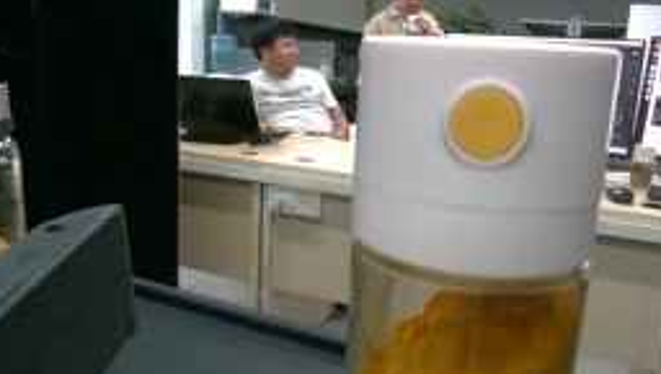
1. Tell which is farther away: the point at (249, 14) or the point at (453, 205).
point at (249, 14)
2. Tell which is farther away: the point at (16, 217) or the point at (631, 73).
point at (631, 73)
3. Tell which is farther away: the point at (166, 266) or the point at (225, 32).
point at (225, 32)
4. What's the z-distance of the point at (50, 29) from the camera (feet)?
4.3
